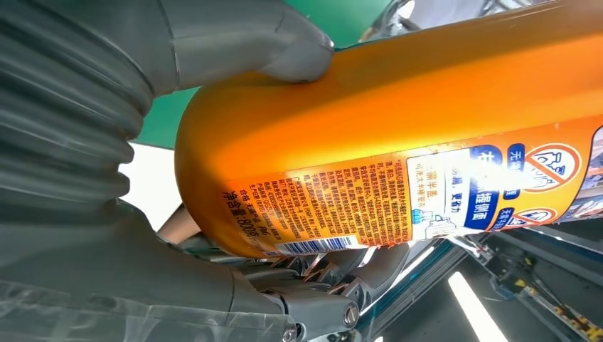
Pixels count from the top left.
Need depth of point x=396, y=146 from the camera. Use cm. Roughly is fine. Say it as you would aloud. Nine centimetres.
What's the spatial distance between point x=471, y=102 and point x=325, y=147 (cm)? Roughly is fine. Say it as you would aloud. Four centimetres.
How far are point x=343, y=127 and point x=372, y=125 from each other (cm)? Roughly is fine. Say it as you would aloud. One centimetre.
How far away does point x=459, y=101 sit from the point where this was shot (cm)? Roughly is fine. Say it as you would aloud. Nine centimetres.
Point x=372, y=125 is how far from the camera (cm)? Roughly is fine. Say it as you would aloud. Nine centimetres.
From this vantage point, how far off is point x=325, y=147 (cm)? Roughly is fine. Say it as you would aloud. Ten centimetres.
